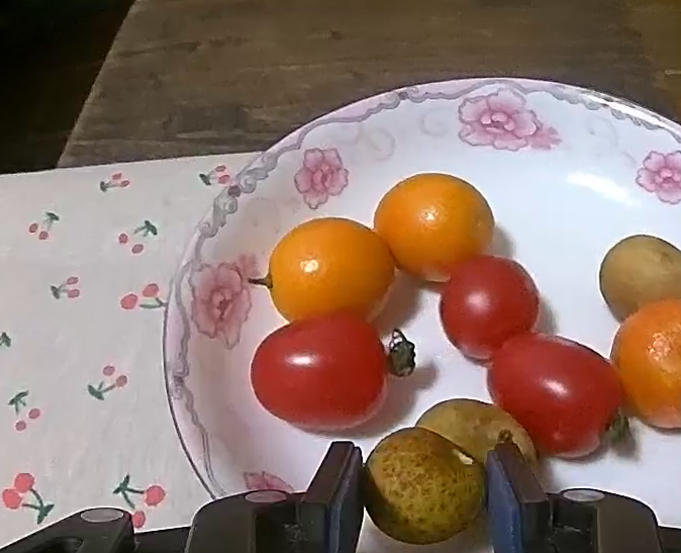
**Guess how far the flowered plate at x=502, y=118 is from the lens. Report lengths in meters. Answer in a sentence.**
The flowered plate at x=502, y=118 has a depth from the camera of 0.25m.

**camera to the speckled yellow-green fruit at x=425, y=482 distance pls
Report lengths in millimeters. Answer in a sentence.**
From the lens, the speckled yellow-green fruit at x=425, y=482 is about 145mm away.

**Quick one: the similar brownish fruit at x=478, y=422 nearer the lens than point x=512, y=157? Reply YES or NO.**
YES

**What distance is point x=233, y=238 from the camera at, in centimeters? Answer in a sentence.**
The camera is separated from point x=233, y=238 by 23cm.

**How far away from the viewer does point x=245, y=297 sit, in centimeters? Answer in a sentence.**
Looking through the camera, point x=245, y=297 is about 22cm away.

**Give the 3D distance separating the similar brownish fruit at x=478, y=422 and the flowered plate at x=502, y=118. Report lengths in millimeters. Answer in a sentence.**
Taking depth into account, the similar brownish fruit at x=478, y=422 and the flowered plate at x=502, y=118 are 126mm apart.

